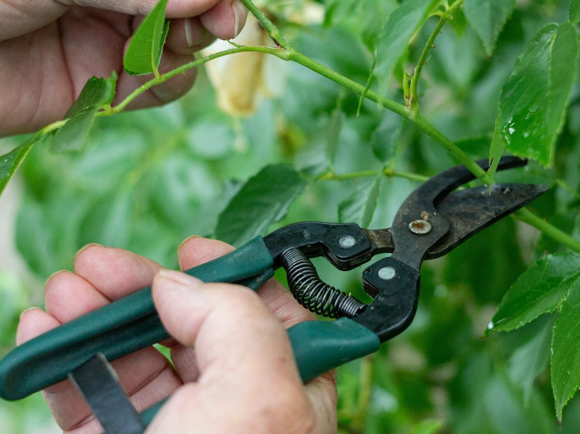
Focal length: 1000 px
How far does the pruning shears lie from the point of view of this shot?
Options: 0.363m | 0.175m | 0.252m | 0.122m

0.363m

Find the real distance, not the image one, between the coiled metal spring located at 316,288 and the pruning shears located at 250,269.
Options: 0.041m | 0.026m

0.026m

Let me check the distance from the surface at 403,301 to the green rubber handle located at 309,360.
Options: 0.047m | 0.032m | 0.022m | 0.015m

0.047m

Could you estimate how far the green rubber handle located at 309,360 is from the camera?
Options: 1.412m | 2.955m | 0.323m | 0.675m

0.323m

